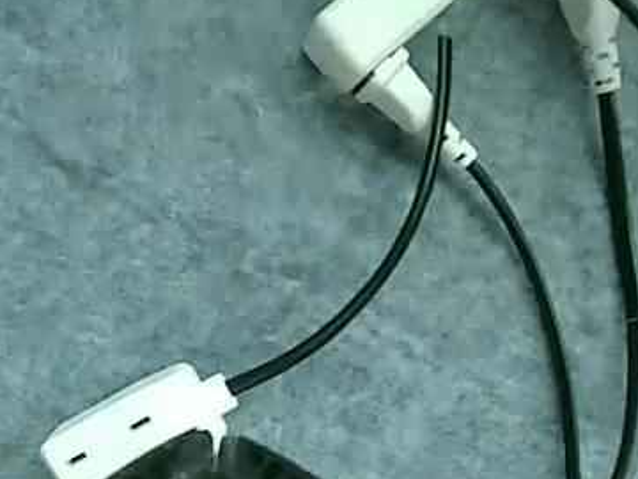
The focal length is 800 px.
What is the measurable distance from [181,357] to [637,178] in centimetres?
15.3

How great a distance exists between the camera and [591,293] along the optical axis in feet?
0.84

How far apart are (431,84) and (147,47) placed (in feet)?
0.29

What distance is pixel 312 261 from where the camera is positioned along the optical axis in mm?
250

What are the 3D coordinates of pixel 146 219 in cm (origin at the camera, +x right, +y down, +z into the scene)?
(-5.4, -0.6, 24.7)

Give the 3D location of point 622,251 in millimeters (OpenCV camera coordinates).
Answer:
(94, 4, 255)

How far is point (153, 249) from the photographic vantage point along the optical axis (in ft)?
0.81

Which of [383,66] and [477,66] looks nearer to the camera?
[383,66]

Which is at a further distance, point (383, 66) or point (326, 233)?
point (326, 233)

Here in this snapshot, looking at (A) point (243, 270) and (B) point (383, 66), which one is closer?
(B) point (383, 66)

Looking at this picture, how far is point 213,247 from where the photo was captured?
248 mm

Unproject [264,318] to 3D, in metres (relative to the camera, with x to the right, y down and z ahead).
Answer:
(-0.017, 0.025, 0.249)

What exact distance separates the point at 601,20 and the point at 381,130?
0.227ft

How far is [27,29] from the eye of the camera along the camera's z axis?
24.8 centimetres

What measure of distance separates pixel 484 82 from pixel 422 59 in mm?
21

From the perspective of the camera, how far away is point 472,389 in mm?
252

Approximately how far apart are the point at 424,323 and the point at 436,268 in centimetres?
1.8

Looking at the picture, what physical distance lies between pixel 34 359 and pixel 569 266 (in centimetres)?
17.0

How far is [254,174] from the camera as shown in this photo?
0.821ft

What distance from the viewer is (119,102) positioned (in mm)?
249

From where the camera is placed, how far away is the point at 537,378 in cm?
25.4
